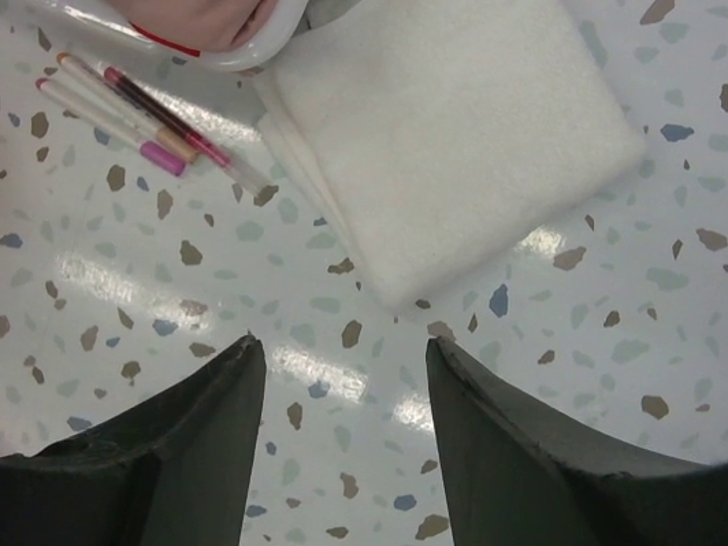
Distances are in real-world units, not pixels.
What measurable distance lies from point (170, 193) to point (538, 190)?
0.249 m

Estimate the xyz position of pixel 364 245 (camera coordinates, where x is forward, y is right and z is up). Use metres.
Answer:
(0.335, 0.000, 0.017)

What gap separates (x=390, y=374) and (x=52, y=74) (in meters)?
0.326

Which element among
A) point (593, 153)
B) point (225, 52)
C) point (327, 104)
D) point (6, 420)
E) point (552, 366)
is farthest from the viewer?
point (6, 420)

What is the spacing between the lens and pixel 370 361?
0.375 m

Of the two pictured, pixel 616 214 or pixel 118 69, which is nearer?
pixel 616 214

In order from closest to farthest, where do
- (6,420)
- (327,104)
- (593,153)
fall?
(593,153), (327,104), (6,420)

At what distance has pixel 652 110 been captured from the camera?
1.148 feet

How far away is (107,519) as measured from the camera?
0.173 feet

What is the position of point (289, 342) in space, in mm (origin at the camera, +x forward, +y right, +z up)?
(379, -53, -49)

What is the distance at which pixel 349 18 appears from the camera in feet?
1.071

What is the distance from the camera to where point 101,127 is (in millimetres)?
375

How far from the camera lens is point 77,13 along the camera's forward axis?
27.3 cm

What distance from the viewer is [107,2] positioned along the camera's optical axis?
25.4cm

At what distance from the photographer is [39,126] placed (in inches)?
15.19

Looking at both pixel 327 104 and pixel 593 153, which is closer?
pixel 593 153

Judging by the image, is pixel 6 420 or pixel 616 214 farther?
pixel 6 420

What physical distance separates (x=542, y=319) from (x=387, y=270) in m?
0.115

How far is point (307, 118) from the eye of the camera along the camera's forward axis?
340 millimetres

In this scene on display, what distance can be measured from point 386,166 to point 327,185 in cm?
4.1

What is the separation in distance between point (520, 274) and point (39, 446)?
38.0 cm

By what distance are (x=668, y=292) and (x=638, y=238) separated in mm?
40

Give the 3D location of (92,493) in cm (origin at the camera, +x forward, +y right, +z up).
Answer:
(5.0, -2.6, -2.1)
